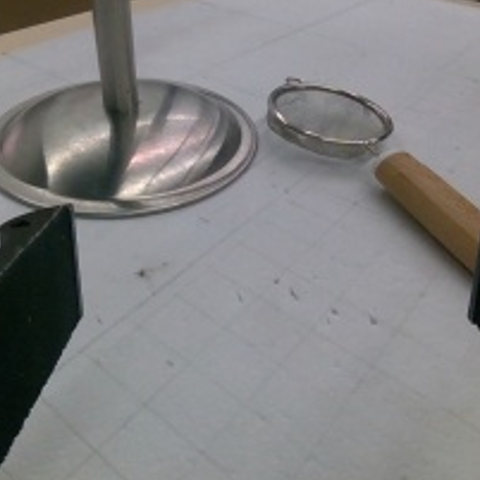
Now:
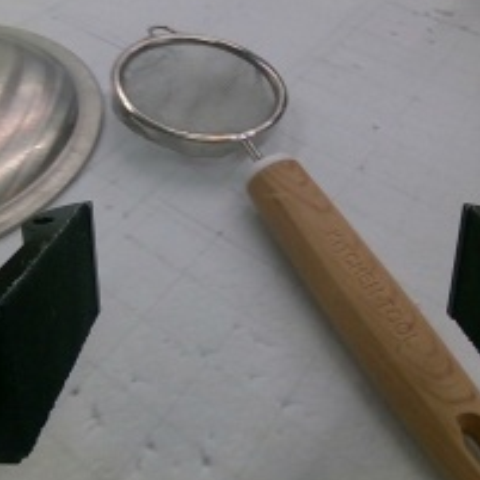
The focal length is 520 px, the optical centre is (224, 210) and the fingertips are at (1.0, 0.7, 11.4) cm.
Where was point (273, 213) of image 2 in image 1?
[398, 183]
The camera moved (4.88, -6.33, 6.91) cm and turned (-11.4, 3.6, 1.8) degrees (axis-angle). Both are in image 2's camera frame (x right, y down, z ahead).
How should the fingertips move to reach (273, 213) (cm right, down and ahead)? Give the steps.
Match in image 1: (398, 183)
Lens distortion: small
Without the rotation = (398, 183) rotated by (11.4, -3.6, -1.8) degrees = (365, 73)
Parallax in y = 73 - 213 = -140 px
Pixels from centre = 73 - 210 = -137 px
Depth = (focal length · move down - pixels from centre · move ahead) / parallax = (520 · (-6.33) - (-137) · 6.91) / (-140) = (-3291.6 - (-946.67)) / (-140) = -2344.93 / (-140) = 16.7 cm
Right of the camera = (x - centre x) · depth / focal length = (273 - 224) · 16.7 / 520 = 1.6 cm
Down from the camera = (y - centre y) · depth / focal length = (213 - 210) · 16.7 / 520 = 0.1 cm
From the fingertips = (right, down, depth) - fingertips = (1.6, 0.1, 16.7) - (1.0, 0.7, 11.4) = (0.6, -0.6, 5.3) cm
Is that point where the fingertips would close? no
